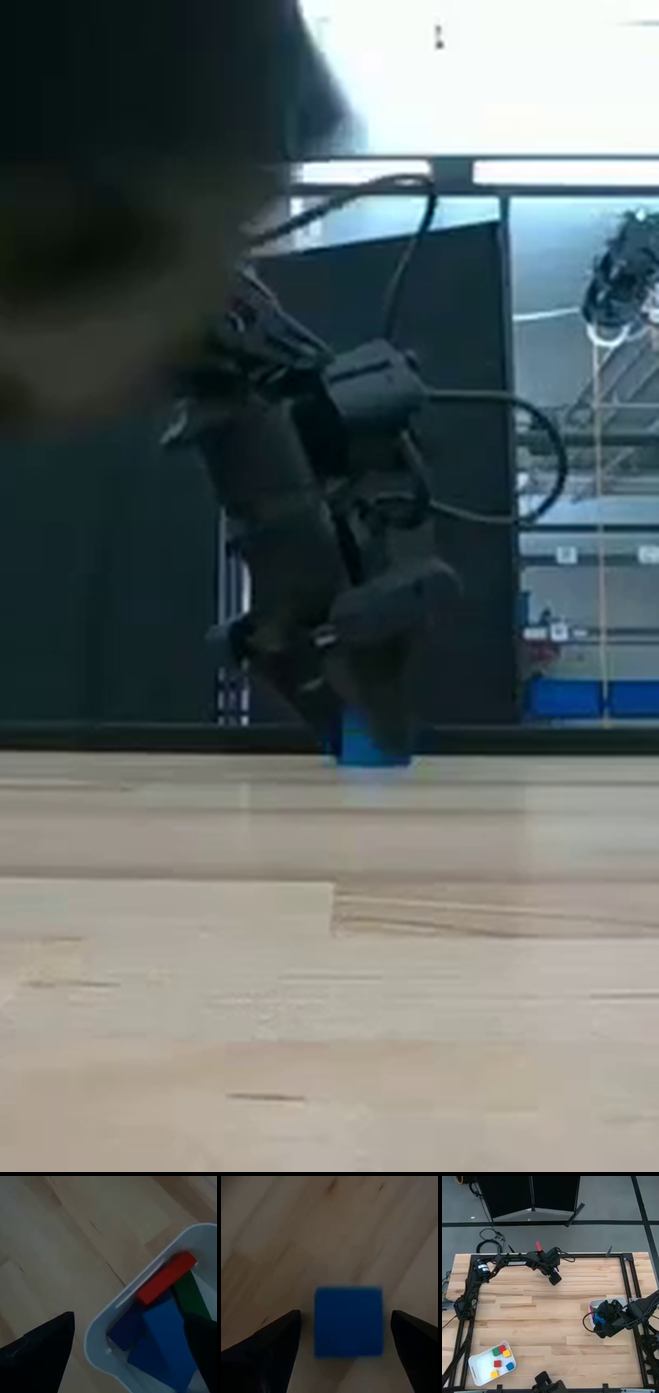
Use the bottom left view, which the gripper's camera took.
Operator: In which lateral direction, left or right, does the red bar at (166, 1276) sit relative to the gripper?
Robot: right
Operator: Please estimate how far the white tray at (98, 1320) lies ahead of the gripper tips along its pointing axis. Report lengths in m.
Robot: 0.03
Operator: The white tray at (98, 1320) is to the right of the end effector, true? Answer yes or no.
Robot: no
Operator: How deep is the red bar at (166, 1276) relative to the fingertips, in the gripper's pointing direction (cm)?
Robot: 7
